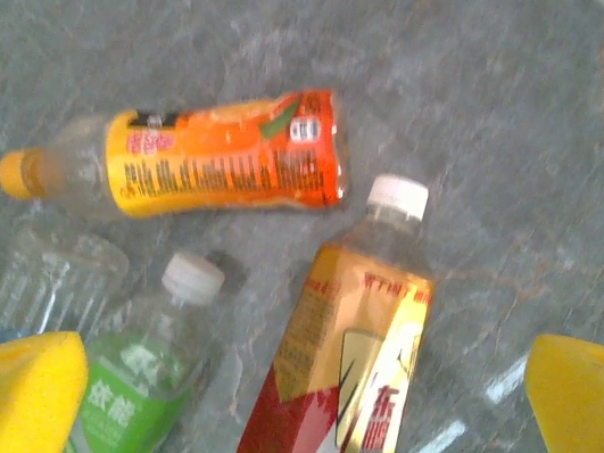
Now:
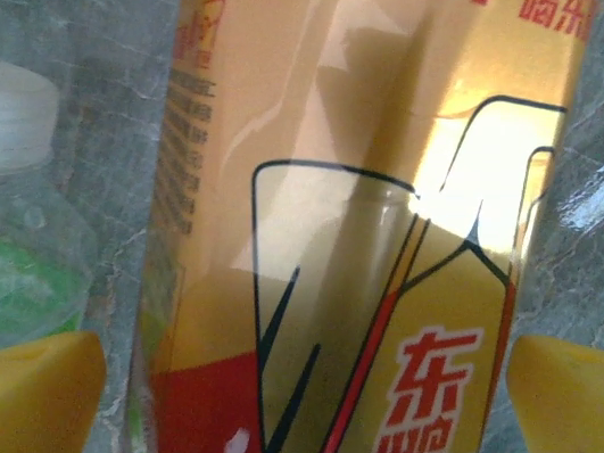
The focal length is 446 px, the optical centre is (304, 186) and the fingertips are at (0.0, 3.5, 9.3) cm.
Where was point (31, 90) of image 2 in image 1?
[219, 274]
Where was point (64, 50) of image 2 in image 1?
[215, 250]
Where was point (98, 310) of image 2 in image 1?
[196, 386]
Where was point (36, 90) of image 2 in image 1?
[220, 274]
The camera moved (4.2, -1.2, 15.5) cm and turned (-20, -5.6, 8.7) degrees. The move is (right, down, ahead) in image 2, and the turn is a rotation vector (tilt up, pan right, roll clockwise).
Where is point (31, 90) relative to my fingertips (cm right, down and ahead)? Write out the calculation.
Match in image 1: (219, 274)
Lens distortion: small
Corrected for the turn = (219, 274) rotated by (20, 5.6, -8.7) degrees = (267, 125)
Parallax in x = 267 - 31 = 236 px
Pixels from centre = 267 - 304 = -37 px
Depth = (focal length * move right - pixels from centre * move ahead) / parallax = (446 * 4.2 - (-37) * 15.5) / 236 = (1873.2 - (-573.5)) / 236 = 2446.7 / 236 = 10.4 cm
Right of the camera = (x - centre x) * depth / focal length = (31 - 304) * 10.4 / 446 = -6.4 cm
Down from the camera = (y - centre y) * depth / focal length = (90 - 186) * 10.4 / 446 = -2.2 cm
Offset = (right, down, depth) - fingertips = (-6.4, -2.2, 10.4) - (0.0, 3.5, 9.3) = (-6.4, -5.7, 1.1) cm
Would the fingertips close on that exact spot? no
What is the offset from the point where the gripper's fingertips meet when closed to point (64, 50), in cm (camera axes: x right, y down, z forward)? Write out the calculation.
Match in image 1: (215, 250)
Lens distortion: small
Corrected for the turn = (215, 250) rotated by (20, 5.6, -8.7) degrees = (258, 103)
Parallax in x = 258 - 64 = 194 px
Pixels from centre = 258 - 304 = -46 px
Depth = (focal length * move right - pixels from centre * move ahead) / parallax = (446 * 4.2 - (-46) * 15.5) / 194 = (1873.2 - (-713)) / 194 = 2586.2 / 194 = 13.3 cm
Right of the camera = (x - centre x) * depth / focal length = (64 - 304) * 13.3 / 446 = -7.2 cm
Down from the camera = (y - centre y) * depth / focal length = (50 - 186) * 13.3 / 446 = -4.1 cm
Offset = (right, down, depth) - fingertips = (-7.2, -4.1, 13.3) - (0.0, 3.5, 9.3) = (-7.2, -7.6, 4.0) cm
Would the fingertips close on that exact spot? no
